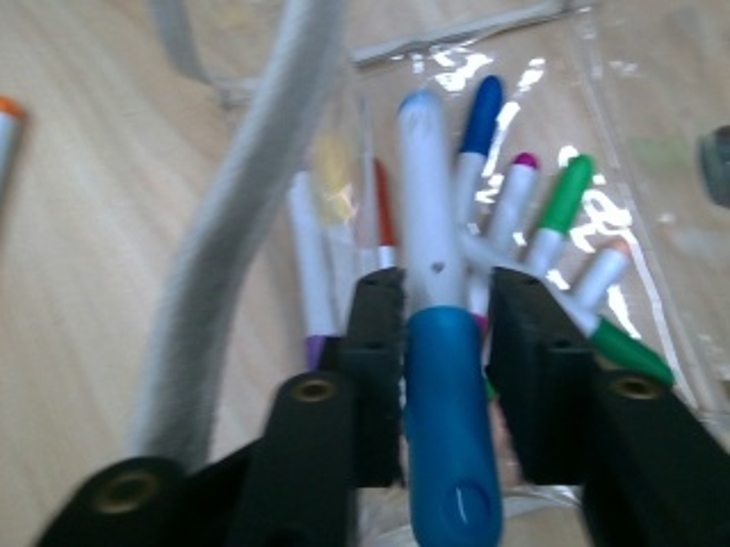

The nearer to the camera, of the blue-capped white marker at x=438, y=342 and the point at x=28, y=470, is the blue-capped white marker at x=438, y=342.
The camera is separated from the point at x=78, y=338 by 25.1 centimetres.
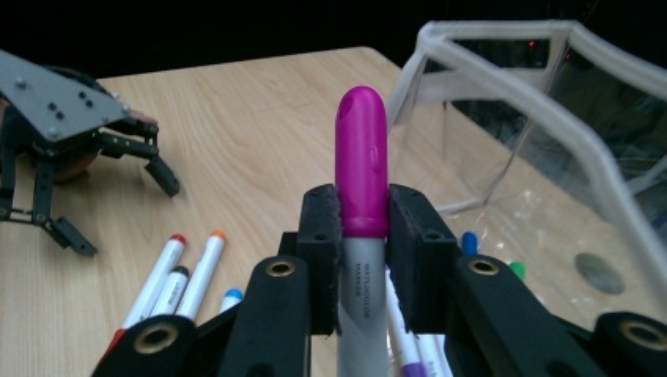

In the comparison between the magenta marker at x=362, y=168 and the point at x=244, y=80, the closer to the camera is the magenta marker at x=362, y=168.
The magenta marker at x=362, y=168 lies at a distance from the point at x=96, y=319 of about 26.4 centimetres.
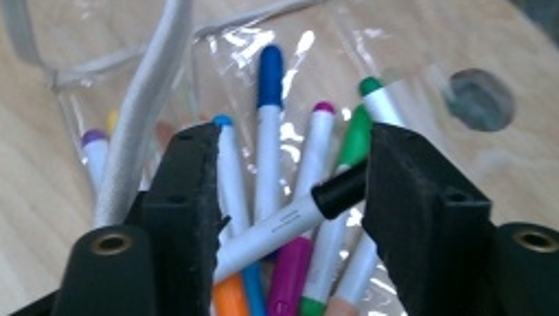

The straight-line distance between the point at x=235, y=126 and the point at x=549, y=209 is 20.6 centimetres.
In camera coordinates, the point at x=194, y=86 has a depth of 30.4 centimetres.
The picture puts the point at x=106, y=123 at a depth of 28.6 centimetres.
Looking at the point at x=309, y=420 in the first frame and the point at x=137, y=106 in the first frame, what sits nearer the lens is the point at x=309, y=420 in the first frame.
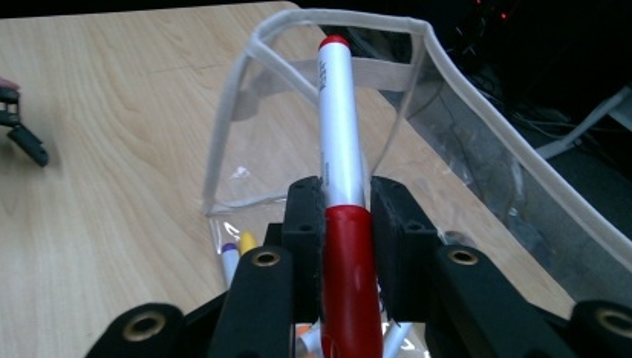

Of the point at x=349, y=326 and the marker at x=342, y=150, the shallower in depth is the point at x=349, y=326.
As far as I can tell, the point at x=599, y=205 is 150.2 centimetres from the camera.
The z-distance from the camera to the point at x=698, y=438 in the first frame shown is 5.7 centimetres.
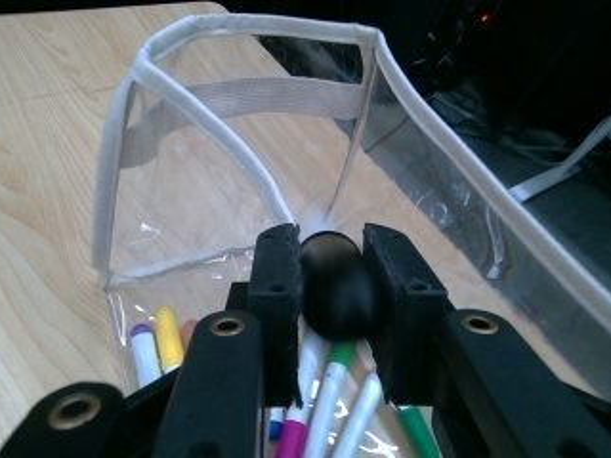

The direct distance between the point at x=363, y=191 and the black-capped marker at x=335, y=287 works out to 37.6 centimetres.
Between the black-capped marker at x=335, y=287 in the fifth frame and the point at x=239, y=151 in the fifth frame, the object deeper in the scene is the point at x=239, y=151 in the fifth frame.
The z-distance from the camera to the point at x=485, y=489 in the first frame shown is 7.9 centimetres.
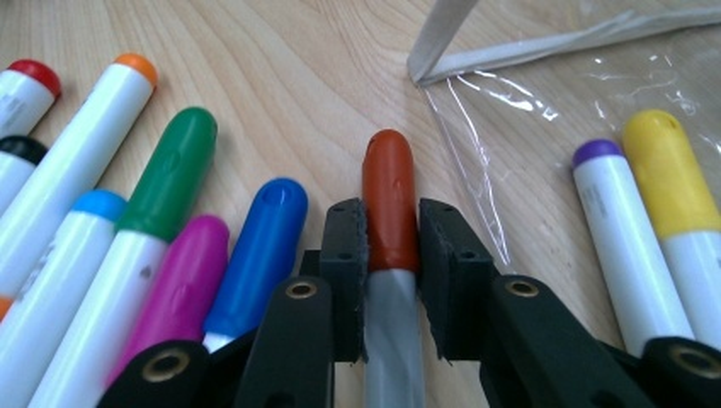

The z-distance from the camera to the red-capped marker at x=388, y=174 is 9.8 centimetres.
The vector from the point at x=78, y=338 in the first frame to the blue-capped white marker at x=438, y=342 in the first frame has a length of 21.7 centimetres.
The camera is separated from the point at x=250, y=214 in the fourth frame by 35.1 centimetres.
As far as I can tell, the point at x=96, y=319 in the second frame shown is 25.8 centimetres from the camera.
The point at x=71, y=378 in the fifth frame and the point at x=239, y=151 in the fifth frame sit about 21.8 centimetres from each other.
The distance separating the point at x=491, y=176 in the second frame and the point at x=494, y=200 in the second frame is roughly 4.2 centimetres.
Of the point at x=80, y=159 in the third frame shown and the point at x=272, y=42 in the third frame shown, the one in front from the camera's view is the point at x=80, y=159 in the third frame shown.
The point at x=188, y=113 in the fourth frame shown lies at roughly 41.7 centimetres from the camera.
